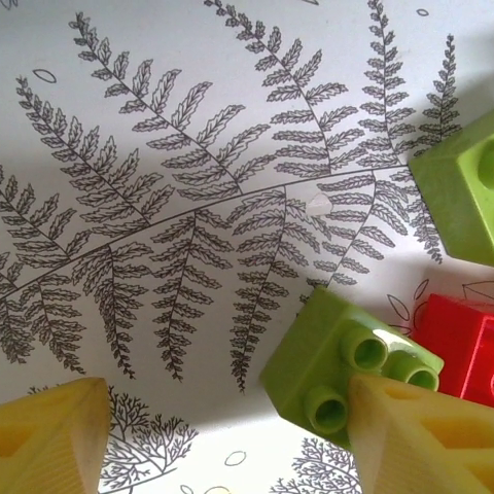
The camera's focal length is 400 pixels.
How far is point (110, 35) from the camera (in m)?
0.09
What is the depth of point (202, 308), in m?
0.11
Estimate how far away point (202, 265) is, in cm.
10.5
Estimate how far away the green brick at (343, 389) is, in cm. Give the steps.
Actual span ≈ 3.0 cm
Edge pixels: (316, 433), (384, 323)
Apparent span = √((384 − 316)² + (433 − 323)²) = 129 px
Depth = focal length × actual span ÷ apparent span = 400 × 3.0 ÷ 129 = 9.3 cm
